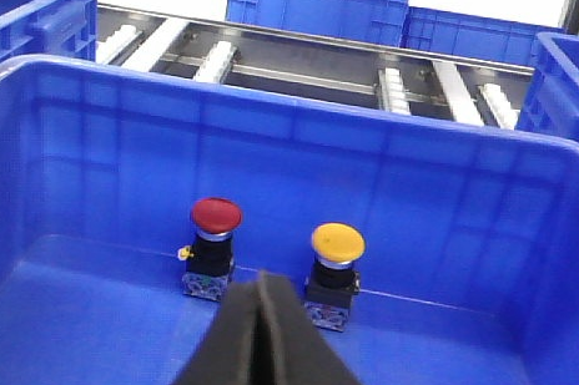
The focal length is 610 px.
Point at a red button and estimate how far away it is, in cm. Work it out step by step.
Position in the image: (216, 218)
Endpoints: (191, 215), (242, 215)
Apparent size = 242 - 191 = 51 px
Real size ≈ 3.7 cm
Depth = focal length * real size / apparent size = 610 * 3.7 / 51 = 44.3 cm
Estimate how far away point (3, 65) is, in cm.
42.0
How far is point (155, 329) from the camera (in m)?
0.432
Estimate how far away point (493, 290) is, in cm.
47.1
